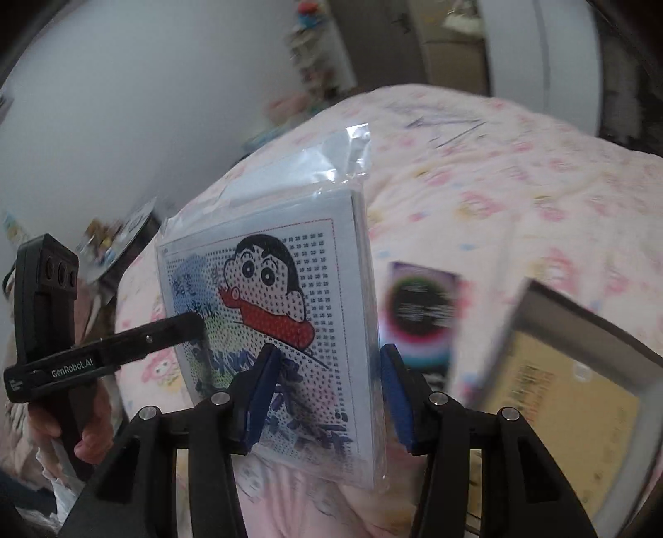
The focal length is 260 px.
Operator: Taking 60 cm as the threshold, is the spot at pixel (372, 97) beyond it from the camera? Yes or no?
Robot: yes
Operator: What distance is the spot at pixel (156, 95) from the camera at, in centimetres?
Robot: 113.1 cm
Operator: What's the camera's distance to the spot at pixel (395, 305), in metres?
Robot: 0.318 m
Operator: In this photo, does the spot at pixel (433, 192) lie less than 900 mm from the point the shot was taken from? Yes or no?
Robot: yes
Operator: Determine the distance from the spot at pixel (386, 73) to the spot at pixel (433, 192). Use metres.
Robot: 1.781 m
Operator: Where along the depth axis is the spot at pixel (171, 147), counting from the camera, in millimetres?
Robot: 1405 mm
